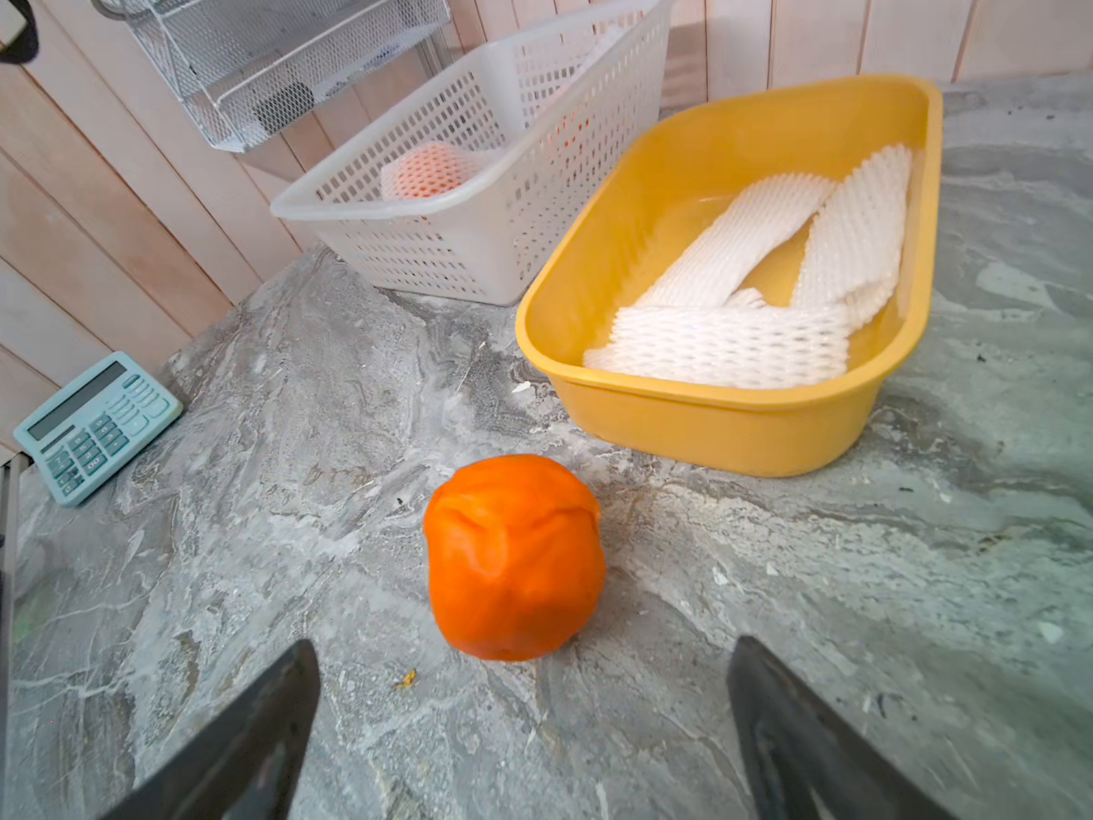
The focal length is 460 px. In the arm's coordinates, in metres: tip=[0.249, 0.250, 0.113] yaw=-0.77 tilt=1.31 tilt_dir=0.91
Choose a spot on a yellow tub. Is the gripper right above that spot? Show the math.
Yellow tub: at (771, 433)
Where the gripper would land: (629, 772)
Gap right in the picture ~ 0.076 m
Gap up in the picture ~ 0.084 m
Picture right, in the arm's axes = (cos(yaw), sin(yaw)) = (cos(-0.77), sin(-0.77)) = (0.718, -0.696)
Picture up, in the arm's axes = (-sin(yaw), cos(yaw)) = (0.696, 0.718)
Move = gap right * picture right + gap up * picture up = 0.076 * (0.718, -0.696) + 0.084 * (0.696, 0.718) = (0.113, 0.007) m
Goal = tip + move = (0.249, 0.250) + (0.113, 0.007) = (0.362, 0.257) m
Length of the move = sqrt(0.113**2 + 0.007**2) = 0.113 m
Lined up (within 0.02 m)? 0.113 >= 0.02, so no
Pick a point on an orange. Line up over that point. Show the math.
Orange: at (511, 521)
Where the gripper would land: (629, 772)
Gap right in the picture ~ -0.018 m
Gap up in the picture ~ 0.054 m
Picture right, in the arm's axes = (cos(yaw), sin(yaw)) = (cos(-0.77), sin(-0.77)) = (0.718, -0.696)
Picture up, in the arm's axes = (-sin(yaw), cos(yaw)) = (0.696, 0.718)
Move = gap right * picture right + gap up * picture up = -0.018 * (0.718, -0.696) + 0.054 * (0.696, 0.718) = (0.025, 0.051) m
Goal = tip + move = (0.249, 0.250) + (0.025, 0.051) = (0.274, 0.301) m
Length of the move = sqrt(0.025**2 + 0.051**2) = 0.057 m
Lined up before the move (within 0.02 m)? 0.057 >= 0.02, so no
